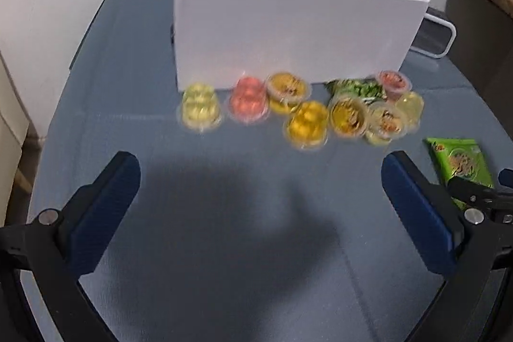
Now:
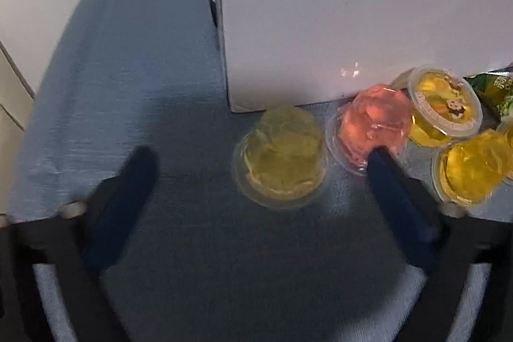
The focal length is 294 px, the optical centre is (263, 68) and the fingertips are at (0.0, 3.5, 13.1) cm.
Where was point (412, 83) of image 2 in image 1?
[269, 77]
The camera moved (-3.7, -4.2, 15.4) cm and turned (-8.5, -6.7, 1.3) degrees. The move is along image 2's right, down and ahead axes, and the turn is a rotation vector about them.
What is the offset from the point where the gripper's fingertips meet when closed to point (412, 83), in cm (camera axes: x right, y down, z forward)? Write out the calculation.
In image 1: (269, 77)
Lens distortion: too large to triangulate
Depth by eye ≈ 13.6 cm
Right of the camera ≈ 7.6 cm
Down from the camera ≈ 0.8 cm
From the fingertips = (right, down, depth) − fingertips = (7.6, 0.8, 13.6) − (0.0, 3.5, 13.1) = (7.6, -2.7, 0.5) cm
Between the fingers? no
